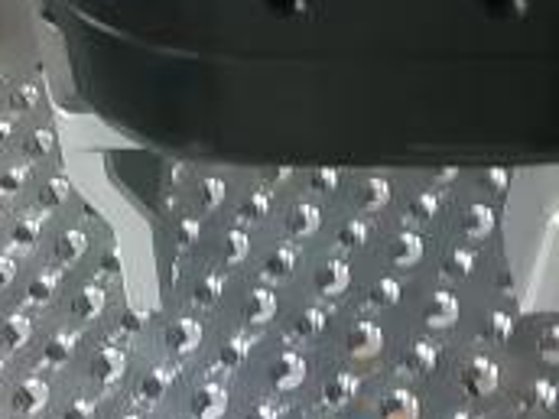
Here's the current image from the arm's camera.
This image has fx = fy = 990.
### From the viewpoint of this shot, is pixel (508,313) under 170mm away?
No.

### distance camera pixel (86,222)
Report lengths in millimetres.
~269mm.

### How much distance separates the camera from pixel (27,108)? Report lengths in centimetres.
~29.8cm.

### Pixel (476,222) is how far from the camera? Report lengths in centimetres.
~25.3cm.

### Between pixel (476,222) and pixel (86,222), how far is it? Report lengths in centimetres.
~10.4cm.

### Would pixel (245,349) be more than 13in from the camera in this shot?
No.

